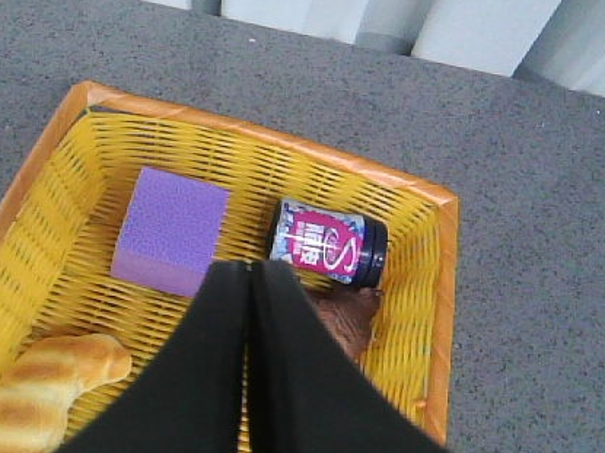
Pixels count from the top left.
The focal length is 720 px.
* **est. distance the croissant at [50, 382] to the purple block at [169, 230]:** 11.0 centimetres
* **est. distance the jar at [330, 243] to the yellow basket at [436, 243]:** 7.4 centimetres
* **the jar depth from viewpoint:** 48.7 centimetres
* **the jar longest dimension:** 7.9 centimetres
* **grip width for the jar:** 4.5 centimetres
